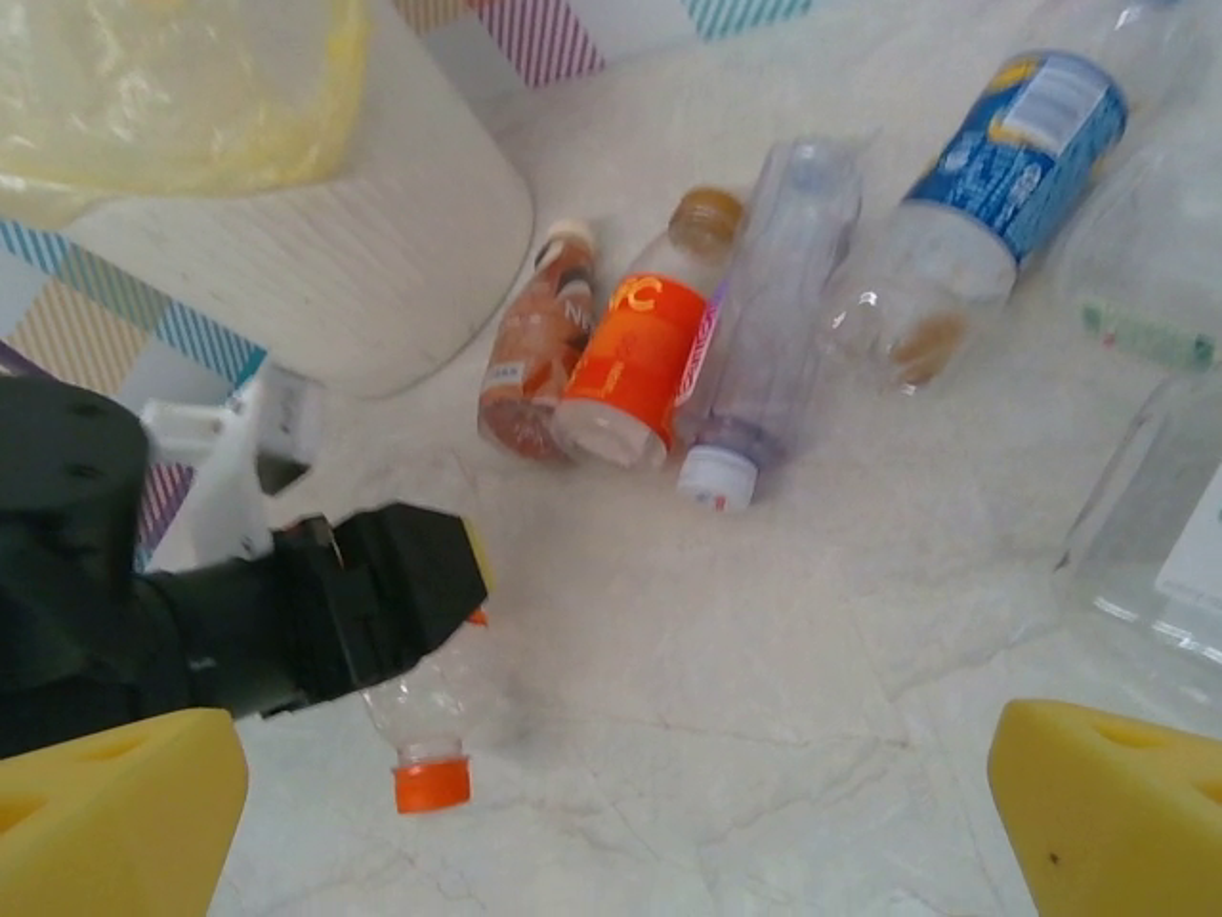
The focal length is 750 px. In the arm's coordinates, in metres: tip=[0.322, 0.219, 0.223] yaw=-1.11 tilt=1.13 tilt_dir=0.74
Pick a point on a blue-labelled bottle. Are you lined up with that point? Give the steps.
Blue-labelled bottle: pixel (997, 170)
Spot straight below the gripper: (943, 879)
Offset right in the image ≈ 0.088 m
Offset up in the image ≈ 0.227 m
Image right, in the arm's axes = (cos(yaw), sin(yaw)) = (cos(-1.11), sin(-1.11)) = (0.445, -0.896)
Image up, in the arm's axes = (-sin(yaw), cos(yaw)) = (0.896, 0.445)
Move = offset right × image right + offset up × image up = 0.088 × (0.445, -0.896) + 0.227 × (0.896, 0.445) = (0.243, 0.022) m
Goal = tip + move = (0.322, 0.219) + (0.243, 0.022) = (0.565, 0.241) m
Distance to move = √(0.243² + 0.022²) = 0.244 m
Lined up (within 0.02 m)? 0.244 ≥ 0.02, so no
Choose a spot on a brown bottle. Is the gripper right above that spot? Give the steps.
Brown bottle: pixel (537, 344)
Spot straight below the gripper: (943, 879)
Offset right in the image ≈ -0.130 m
Offset up in the image ≈ 0.246 m
Image right, in the arm's axes = (cos(yaw), sin(yaw)) = (cos(-1.11), sin(-1.11)) = (0.445, -0.896)
Image up, in the arm's axes = (-sin(yaw), cos(yaw)) = (0.896, 0.445)
Move = offset right × image right + offset up × image up = -0.130 × (0.445, -0.896) + 0.246 × (0.896, 0.445) = (0.163, 0.226) m
Goal = tip + move = (0.322, 0.219) + (0.163, 0.226) = (0.485, 0.445) m
Distance to move = √(0.163² + 0.226²) = 0.279 m
Lined up (within 0.02 m)? 0.279 ≥ 0.02, so no
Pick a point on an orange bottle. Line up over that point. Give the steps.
Orange bottle: pixel (629, 356)
Spot straight below the gripper: (943, 879)
Offset right in the image ≈ -0.073 m
Offset up in the image ≈ 0.210 m
Image right, in the arm's axes = (cos(yaw), sin(yaw)) = (cos(-1.11), sin(-1.11)) = (0.445, -0.896)
Image up, in the arm's axes = (-sin(yaw), cos(yaw)) = (0.896, 0.445)
Move = offset right × image right + offset up × image up = -0.073 × (0.445, -0.896) + 0.210 × (0.896, 0.445) = (0.156, 0.159) m
Goal = tip + move = (0.322, 0.219) + (0.156, 0.159) = (0.478, 0.378) m
Distance to move = √(0.156² + 0.159²) = 0.223 m
Lined up to begin with (within 0.02 m)? 0.223 ≥ 0.02, so no
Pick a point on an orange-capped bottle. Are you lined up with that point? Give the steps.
Orange-capped bottle: pixel (424, 723)
Spot straight below the gripper: (943, 879)
Offset right in the image ≈ -0.179 m
Offset up in the image ≈ 0.062 m
Image right, in the arm's axes = (cos(yaw), sin(yaw)) = (cos(-1.11), sin(-1.11)) = (0.445, -0.896)
Image up, in the arm's axes = (-sin(yaw), cos(yaw)) = (0.896, 0.445)
Move = offset right × image right + offset up × image up = -0.179 × (0.445, -0.896) + 0.062 × (0.896, 0.445) = (-0.024, 0.188) m
Goal = tip + move = (0.322, 0.219) + (-0.024, 0.188) = (0.298, 0.407) m
Distance to move = √((-0.024)² + 0.188²) = 0.190 m
Lined up (within 0.02 m)? 0.190 ≥ 0.02, so no
